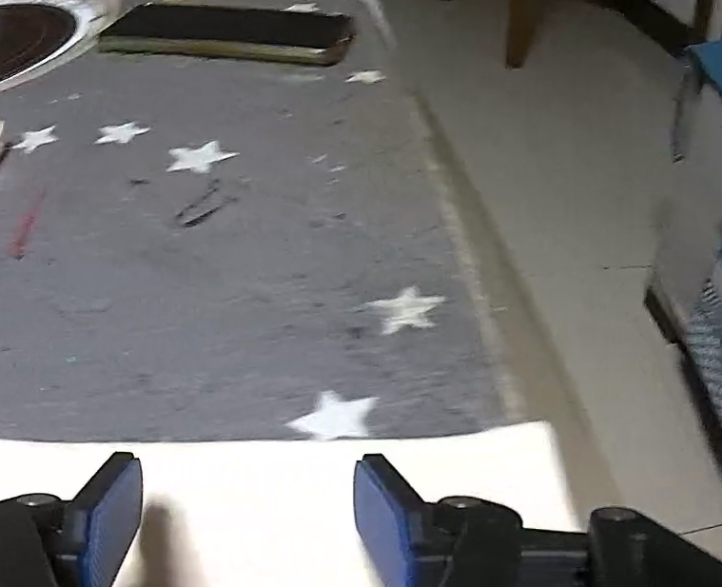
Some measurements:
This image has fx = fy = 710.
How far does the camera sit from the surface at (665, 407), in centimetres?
about 110.6 cm

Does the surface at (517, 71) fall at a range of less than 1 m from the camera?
no

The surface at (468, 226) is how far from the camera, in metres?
about 0.291 m

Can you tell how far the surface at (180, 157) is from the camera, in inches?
about 12.6 in

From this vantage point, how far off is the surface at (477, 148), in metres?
about 1.747 m

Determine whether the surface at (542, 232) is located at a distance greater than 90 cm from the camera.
yes

